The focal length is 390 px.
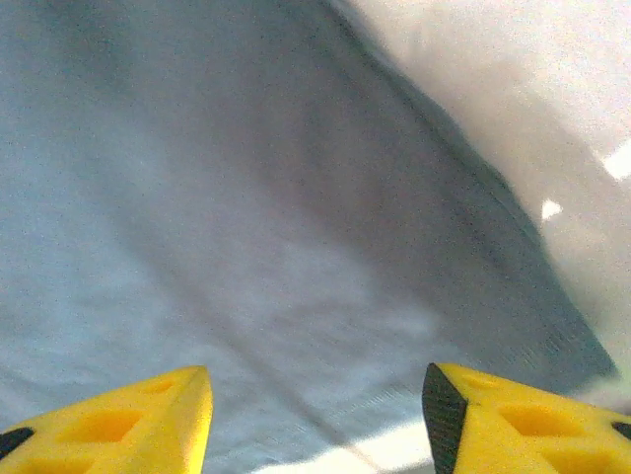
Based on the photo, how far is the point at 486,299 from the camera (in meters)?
0.131

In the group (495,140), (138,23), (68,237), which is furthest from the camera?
(68,237)

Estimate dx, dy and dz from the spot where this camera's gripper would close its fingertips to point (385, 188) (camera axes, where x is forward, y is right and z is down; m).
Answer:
(0.035, 0.023, -0.052)

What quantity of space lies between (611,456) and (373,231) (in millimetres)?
89

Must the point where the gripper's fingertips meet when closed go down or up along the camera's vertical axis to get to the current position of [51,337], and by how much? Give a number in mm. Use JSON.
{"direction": "down", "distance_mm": 27}

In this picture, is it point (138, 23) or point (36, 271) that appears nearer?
point (138, 23)

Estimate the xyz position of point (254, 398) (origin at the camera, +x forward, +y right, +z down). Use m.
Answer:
(0.195, -0.028, 0.081)

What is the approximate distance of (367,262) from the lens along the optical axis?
14.1 centimetres

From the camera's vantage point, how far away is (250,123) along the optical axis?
13.4 cm

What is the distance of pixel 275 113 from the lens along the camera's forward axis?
0.129 m

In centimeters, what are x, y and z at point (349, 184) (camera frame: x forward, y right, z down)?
(13.1, 1.3, -1.8)

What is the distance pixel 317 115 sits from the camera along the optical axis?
4.92 inches

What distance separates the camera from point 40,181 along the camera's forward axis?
18.2cm

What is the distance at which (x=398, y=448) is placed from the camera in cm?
17.7

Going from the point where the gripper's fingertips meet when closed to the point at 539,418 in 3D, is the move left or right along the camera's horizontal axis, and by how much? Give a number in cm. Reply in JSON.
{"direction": "right", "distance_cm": 4.1}

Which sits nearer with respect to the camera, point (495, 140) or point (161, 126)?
point (495, 140)

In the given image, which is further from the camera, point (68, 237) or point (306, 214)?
point (68, 237)

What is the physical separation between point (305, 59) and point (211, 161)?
5.2 centimetres

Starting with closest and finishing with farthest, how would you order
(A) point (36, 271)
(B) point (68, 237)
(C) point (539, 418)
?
(C) point (539, 418), (B) point (68, 237), (A) point (36, 271)

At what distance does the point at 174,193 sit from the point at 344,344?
94 millimetres

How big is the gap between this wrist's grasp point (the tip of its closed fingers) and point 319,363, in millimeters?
80

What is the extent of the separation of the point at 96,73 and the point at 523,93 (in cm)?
14.8

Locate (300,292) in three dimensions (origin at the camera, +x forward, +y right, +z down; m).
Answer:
(0.158, -0.004, 0.022)

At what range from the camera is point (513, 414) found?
7.1cm

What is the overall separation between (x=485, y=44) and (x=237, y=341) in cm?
15.1

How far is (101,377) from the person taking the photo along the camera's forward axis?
0.239 m

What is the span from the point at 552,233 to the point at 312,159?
78mm
